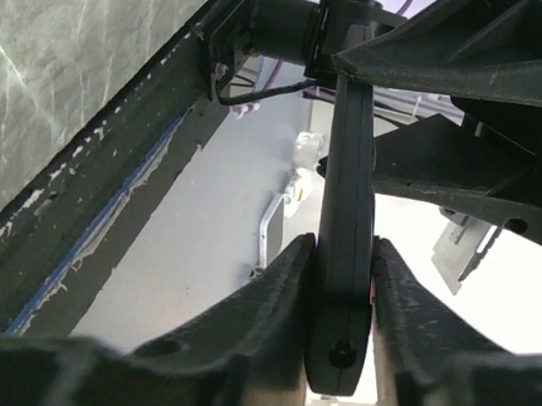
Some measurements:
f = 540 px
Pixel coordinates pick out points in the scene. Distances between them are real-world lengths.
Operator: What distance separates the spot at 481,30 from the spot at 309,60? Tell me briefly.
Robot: Estimated: 33.6 centimeters.
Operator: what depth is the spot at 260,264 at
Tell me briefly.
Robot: About 91.7 centimeters from the camera.
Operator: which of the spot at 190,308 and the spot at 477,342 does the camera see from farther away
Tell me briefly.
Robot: The spot at 190,308, I'd say.
